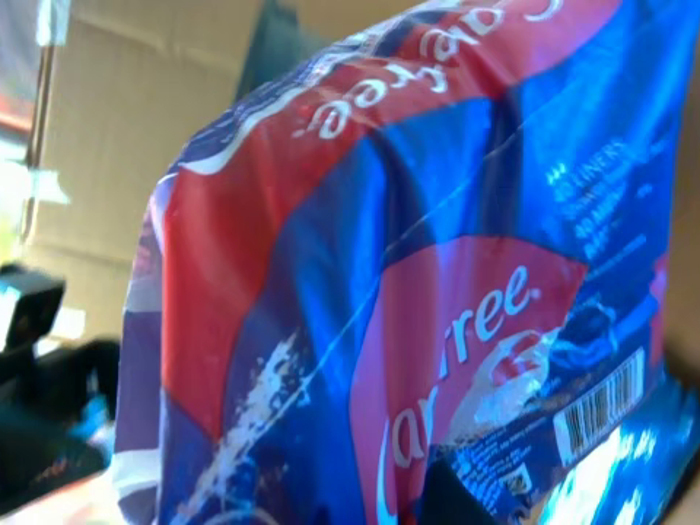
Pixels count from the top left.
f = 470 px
Comparing the spot at pixel 213,76 and the spot at pixel 236,417, the more distant object is the spot at pixel 213,76.
Measured from the camera, the farther of the spot at pixel 324,267 and the spot at pixel 126,210 is the spot at pixel 126,210.
For the spot at pixel 356,438 versus the spot at pixel 83,495, the deeper object is the spot at pixel 83,495.
